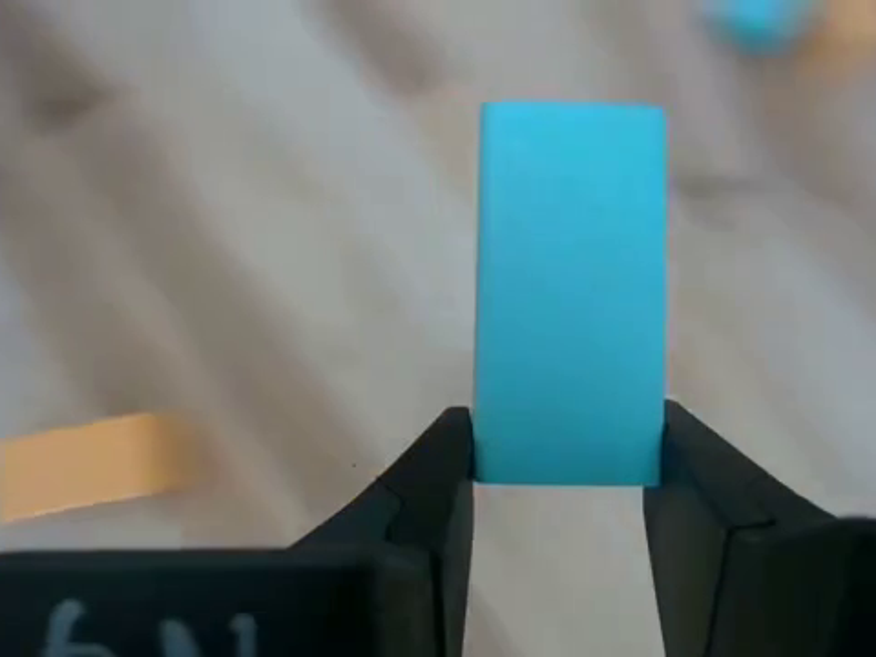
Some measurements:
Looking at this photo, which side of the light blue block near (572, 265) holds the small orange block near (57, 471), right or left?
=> Left.
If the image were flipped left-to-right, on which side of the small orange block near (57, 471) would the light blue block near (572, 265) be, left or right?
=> Left.
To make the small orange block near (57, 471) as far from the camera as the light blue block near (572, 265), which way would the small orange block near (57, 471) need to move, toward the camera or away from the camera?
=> Toward the camera.
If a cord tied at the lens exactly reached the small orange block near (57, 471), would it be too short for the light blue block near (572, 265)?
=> No.
